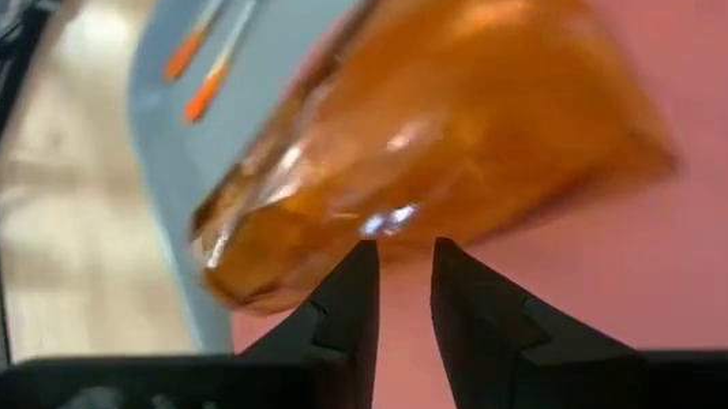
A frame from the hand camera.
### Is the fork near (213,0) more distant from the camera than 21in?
no

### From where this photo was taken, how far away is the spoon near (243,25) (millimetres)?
291mm

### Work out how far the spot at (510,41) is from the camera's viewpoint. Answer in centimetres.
12.3cm

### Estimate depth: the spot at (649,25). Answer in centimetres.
12.7cm

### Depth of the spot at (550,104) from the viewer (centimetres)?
12.4cm

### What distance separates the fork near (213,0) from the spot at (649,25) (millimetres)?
285mm

